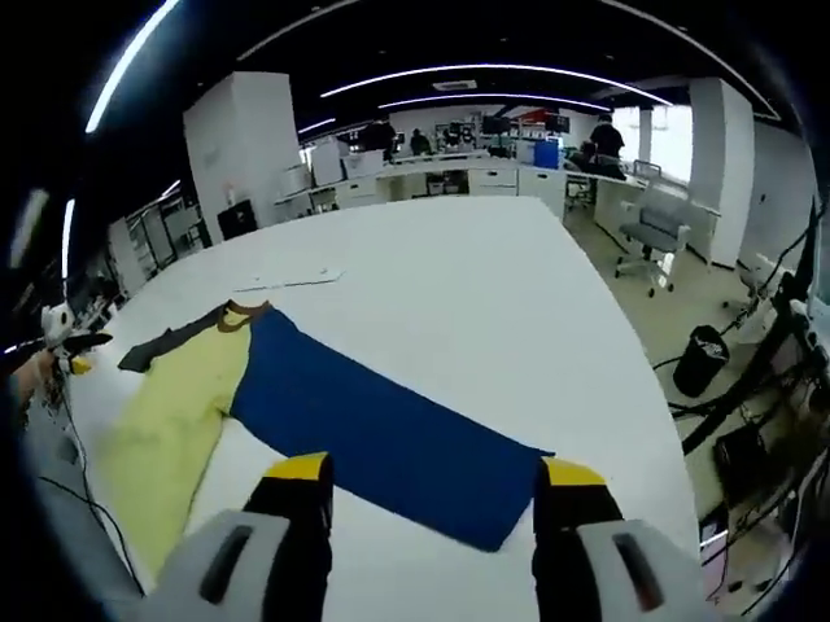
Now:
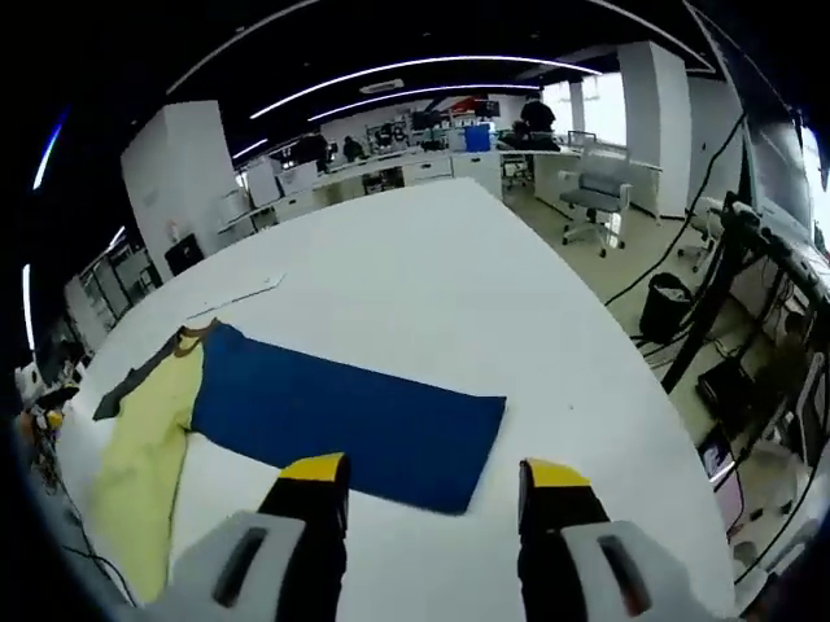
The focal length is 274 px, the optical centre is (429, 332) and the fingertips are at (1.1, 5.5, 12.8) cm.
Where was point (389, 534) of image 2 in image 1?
[408, 554]
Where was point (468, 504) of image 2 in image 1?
[502, 544]
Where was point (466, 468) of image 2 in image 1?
[499, 510]
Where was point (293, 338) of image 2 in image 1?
[345, 342]
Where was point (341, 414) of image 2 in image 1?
[379, 431]
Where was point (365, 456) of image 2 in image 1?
[396, 478]
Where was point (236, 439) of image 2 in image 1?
[273, 435]
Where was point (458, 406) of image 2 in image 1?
[496, 448]
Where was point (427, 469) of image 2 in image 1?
[456, 503]
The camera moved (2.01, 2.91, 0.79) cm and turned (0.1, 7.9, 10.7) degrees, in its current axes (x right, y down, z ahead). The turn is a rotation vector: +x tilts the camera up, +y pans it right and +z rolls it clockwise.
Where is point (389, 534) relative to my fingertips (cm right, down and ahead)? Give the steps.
In image 1: (408, 554)
Lens distortion: too large to triangulate
Depth by eye ~ 13.3 cm
Right of the camera ~ -2.5 cm
Down from the camera ~ 12.4 cm
From the fingertips = (right, down, depth) - fingertips = (-2.5, 12.4, 13.3) - (1.1, 5.5, 12.8) = (-3.6, 6.9, 0.5) cm
Between the fingers? no
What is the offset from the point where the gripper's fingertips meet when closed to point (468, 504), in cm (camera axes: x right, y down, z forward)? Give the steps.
In image 1: (502, 544)
Lens distortion: too large to triangulate
Depth by eye ~ 14.2 cm
Right of the camera ~ 2.4 cm
Down from the camera ~ 10.5 cm
From the fingertips = (right, down, depth) - fingertips = (2.4, 10.5, 14.2) - (1.1, 5.5, 12.8) = (1.3, 5.0, 1.4) cm
Between the fingers? no
